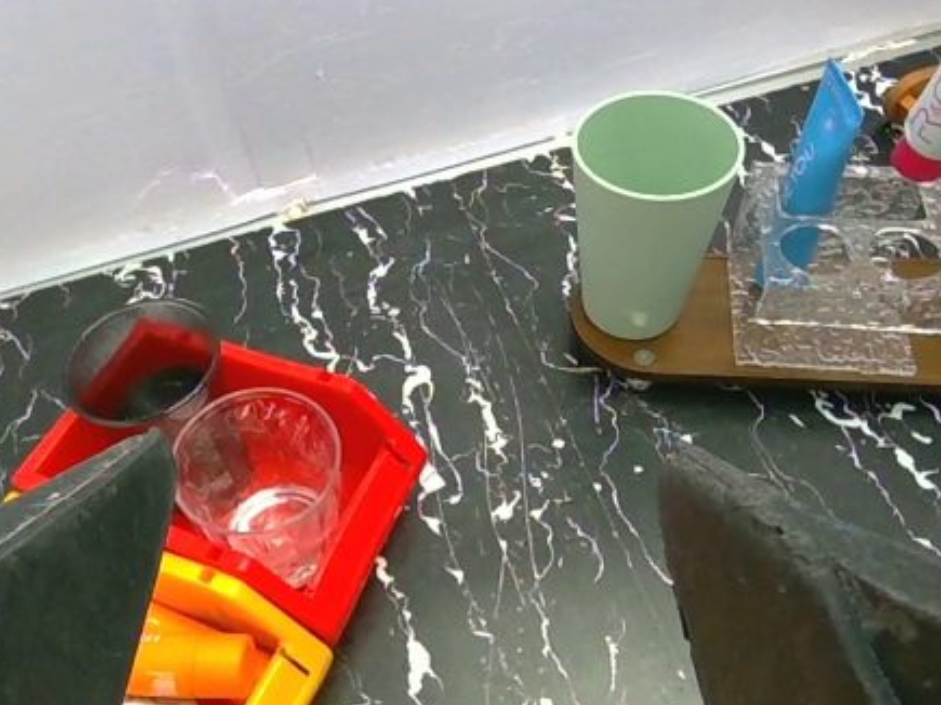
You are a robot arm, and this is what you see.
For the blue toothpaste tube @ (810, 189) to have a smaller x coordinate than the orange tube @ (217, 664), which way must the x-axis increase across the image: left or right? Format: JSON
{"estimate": "left"}
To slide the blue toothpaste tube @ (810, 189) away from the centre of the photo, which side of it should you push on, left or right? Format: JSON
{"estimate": "left"}
